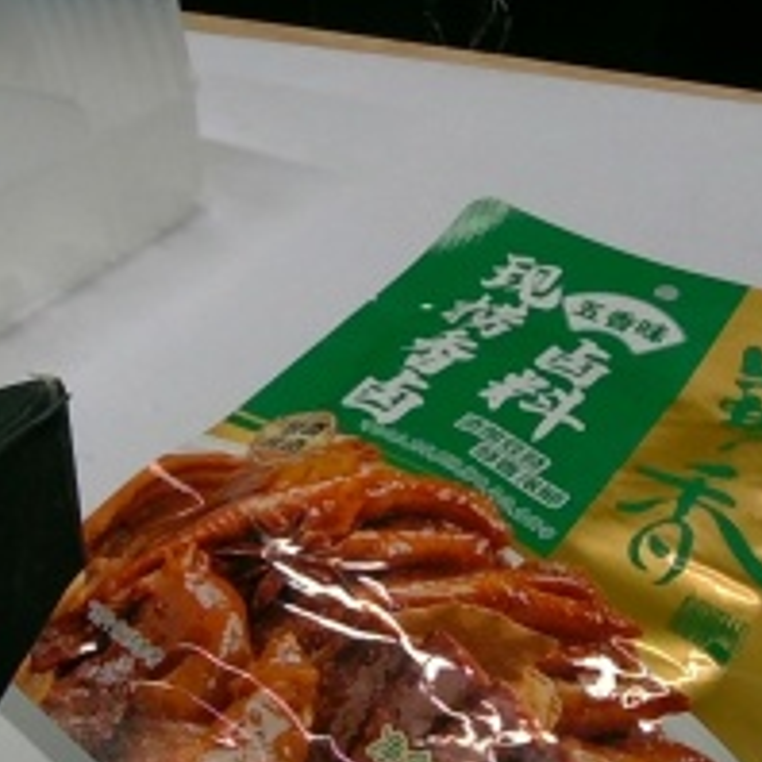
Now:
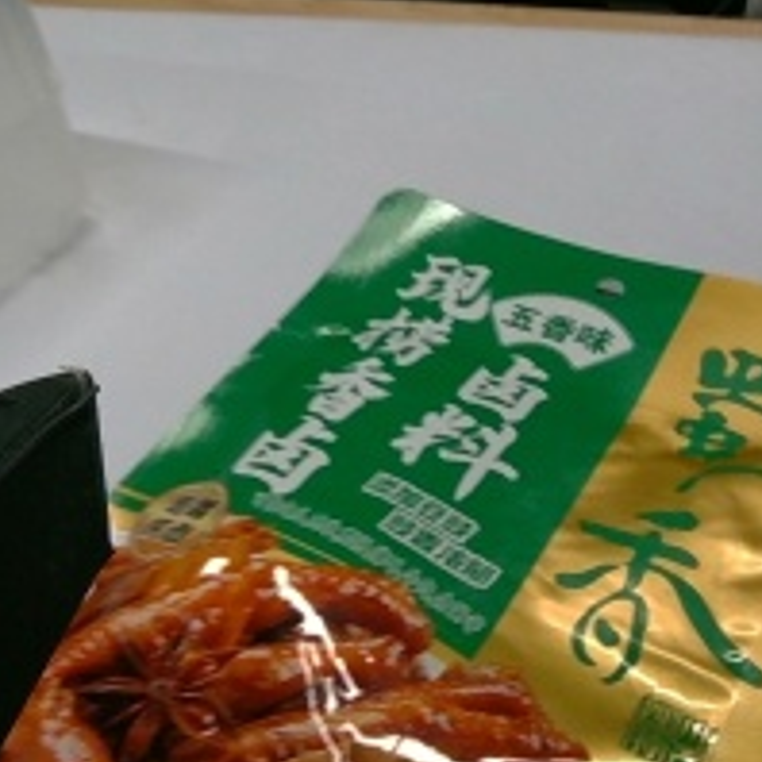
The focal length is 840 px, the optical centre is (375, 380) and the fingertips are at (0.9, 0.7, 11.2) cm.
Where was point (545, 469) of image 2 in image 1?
[607, 425]
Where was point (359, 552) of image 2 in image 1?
[452, 470]
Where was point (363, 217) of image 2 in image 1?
[451, 220]
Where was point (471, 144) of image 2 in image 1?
[540, 170]
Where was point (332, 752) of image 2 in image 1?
[431, 610]
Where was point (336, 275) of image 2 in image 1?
[426, 263]
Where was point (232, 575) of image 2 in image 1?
[344, 478]
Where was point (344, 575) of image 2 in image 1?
[439, 485]
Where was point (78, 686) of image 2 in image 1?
[213, 550]
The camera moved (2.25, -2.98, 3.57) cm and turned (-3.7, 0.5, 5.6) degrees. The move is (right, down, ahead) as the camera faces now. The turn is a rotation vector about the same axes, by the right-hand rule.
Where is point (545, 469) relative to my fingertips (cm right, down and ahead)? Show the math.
Match in image 1: (607, 425)
Lens distortion: small
Without the rotation = (607, 425) rotated by (3.7, -0.5, -5.6) degrees = (600, 348)
Parallax in y = 348 - 469 = -121 px
Pixels from centre = 348 - 380 = -32 px
Depth = (focal length * move down - pixels from centre * move ahead) / parallax = (840 * (-2.98) - (-32) * 3.57) / (-121) = (-2503.2 - (-114.24)) / (-121) = -2388.96 / (-121) = 19.7 cm
Right of the camera = (x - centre x) * depth / focal length = (545 - 375) * 19.7 / 840 = 4.0 cm
Down from the camera = (y - centre y) * depth / focal length = (469 - 380) * 19.7 / 840 = 2.1 cm
From the fingertips = (right, down, depth) - fingertips = (4.0, 2.1, 19.7) - (0.9, 0.7, 11.2) = (3.1, 1.4, 8.5) cm
Would the fingertips close on that exact spot? no
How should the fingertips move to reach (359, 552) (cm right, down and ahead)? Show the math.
Match in image 1: (452, 470)
Lens distortion: small
Without the rotation = (452, 470) rotated by (3.7, -0.5, -5.6) degrees = (450, 408)
Parallax in y = 408 - 552 = -144 px
Pixels from centre = 408 - 380 = 28 px
Depth = (focal length * move down - pixels from centre * move ahead) / parallax = (840 * (-2.98) - 28 * 3.57) / (-144) = (-2503.2 - 99.96) / (-144) = -2603.16 / (-144) = 18.1 cm
Right of the camera = (x - centre x) * depth / focal length = (359 - 375) * 18.1 / 840 = -0.3 cm
Down from the camera = (y - centre y) * depth / focal length = (552 - 380) * 18.1 / 840 = 3.7 cm
From the fingertips = (right, down, depth) - fingertips = (-0.3, 3.7, 18.1) - (0.9, 0.7, 11.2) = (-1.2, 3.0, 6.9) cm
Would the fingertips close on that exact spot? no
